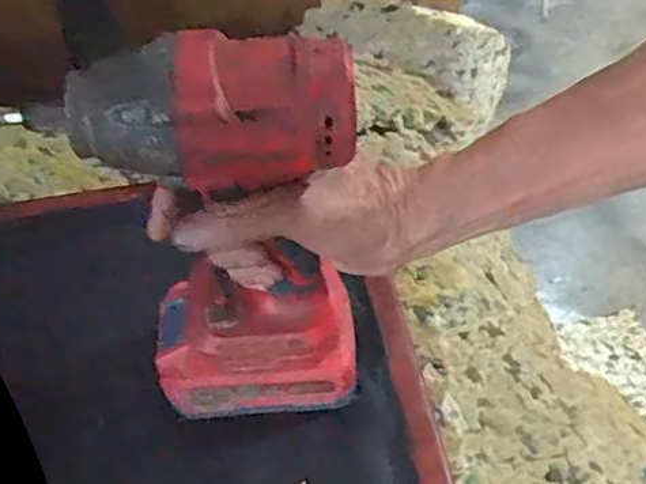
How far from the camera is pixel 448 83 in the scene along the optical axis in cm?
94.6

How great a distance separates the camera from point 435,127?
0.831 m

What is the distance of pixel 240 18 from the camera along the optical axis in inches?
35.51

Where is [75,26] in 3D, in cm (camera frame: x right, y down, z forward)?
(-32.7, -28.5, 99.3)

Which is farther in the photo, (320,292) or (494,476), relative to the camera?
(494,476)

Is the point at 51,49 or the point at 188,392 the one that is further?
the point at 51,49

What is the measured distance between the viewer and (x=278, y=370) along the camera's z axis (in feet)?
1.484

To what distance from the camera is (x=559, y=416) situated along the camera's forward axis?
2.072ft

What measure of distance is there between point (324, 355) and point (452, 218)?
0.126 m

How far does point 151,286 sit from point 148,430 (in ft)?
0.381

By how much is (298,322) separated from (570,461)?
293 mm

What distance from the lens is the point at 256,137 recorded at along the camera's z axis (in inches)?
12.33

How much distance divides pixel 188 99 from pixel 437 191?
13.1 centimetres

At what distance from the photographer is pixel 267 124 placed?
31.1cm

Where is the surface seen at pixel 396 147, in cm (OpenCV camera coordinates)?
(7.8, -10.0, 81.0)

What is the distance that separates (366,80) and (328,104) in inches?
21.71

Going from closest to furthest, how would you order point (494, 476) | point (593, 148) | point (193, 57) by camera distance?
point (193, 57)
point (593, 148)
point (494, 476)

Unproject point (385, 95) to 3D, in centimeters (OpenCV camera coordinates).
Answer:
(6.8, -16.0, 83.2)

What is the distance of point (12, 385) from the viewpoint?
0.577 metres

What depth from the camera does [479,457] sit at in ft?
1.837

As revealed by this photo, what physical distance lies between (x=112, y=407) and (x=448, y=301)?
0.944 ft

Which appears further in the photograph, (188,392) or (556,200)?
(188,392)

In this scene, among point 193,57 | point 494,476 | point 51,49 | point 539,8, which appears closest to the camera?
point 193,57
